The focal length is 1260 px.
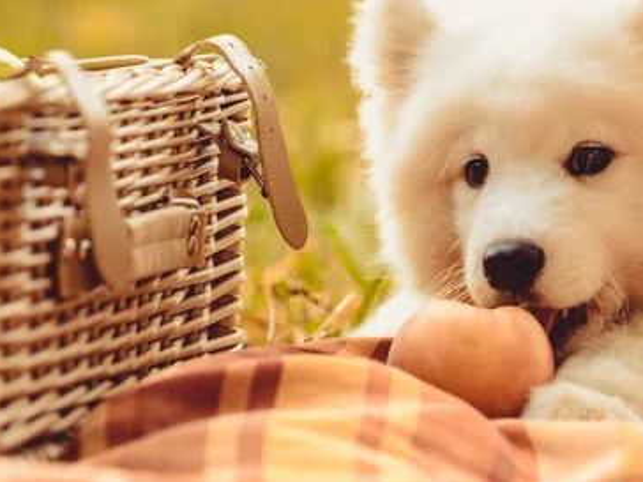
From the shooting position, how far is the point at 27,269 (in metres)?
1.96

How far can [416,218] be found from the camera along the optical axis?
2653 millimetres

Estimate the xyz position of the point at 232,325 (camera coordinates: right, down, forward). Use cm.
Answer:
(-18, 17, 258)

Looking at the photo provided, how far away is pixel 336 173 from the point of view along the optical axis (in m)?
4.28

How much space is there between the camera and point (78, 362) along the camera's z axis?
2.11m

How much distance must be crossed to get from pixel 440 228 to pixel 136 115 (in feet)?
2.47

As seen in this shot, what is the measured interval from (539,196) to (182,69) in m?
0.71

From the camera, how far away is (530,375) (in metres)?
2.18

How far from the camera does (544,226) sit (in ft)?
7.40

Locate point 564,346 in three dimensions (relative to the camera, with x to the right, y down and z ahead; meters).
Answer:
(0.47, 0.21, 2.45)

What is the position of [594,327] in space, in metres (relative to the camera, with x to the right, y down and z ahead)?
(0.53, 0.17, 2.43)

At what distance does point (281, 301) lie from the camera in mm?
3241

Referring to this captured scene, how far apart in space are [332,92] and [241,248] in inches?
117

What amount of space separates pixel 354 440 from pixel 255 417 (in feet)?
0.49

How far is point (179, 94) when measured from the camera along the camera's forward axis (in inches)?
90.6

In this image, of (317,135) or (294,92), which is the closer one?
(317,135)

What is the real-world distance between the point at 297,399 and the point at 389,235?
2.65ft

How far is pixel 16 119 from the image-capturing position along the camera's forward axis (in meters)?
1.90

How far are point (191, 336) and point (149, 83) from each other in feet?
1.81

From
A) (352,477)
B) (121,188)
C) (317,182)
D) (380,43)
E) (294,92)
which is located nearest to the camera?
(352,477)

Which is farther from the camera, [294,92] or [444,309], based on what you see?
[294,92]

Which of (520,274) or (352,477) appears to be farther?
(520,274)

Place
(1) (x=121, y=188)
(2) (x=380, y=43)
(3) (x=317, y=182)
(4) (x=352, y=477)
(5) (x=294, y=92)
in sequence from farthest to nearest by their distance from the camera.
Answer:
1. (5) (x=294, y=92)
2. (3) (x=317, y=182)
3. (2) (x=380, y=43)
4. (1) (x=121, y=188)
5. (4) (x=352, y=477)
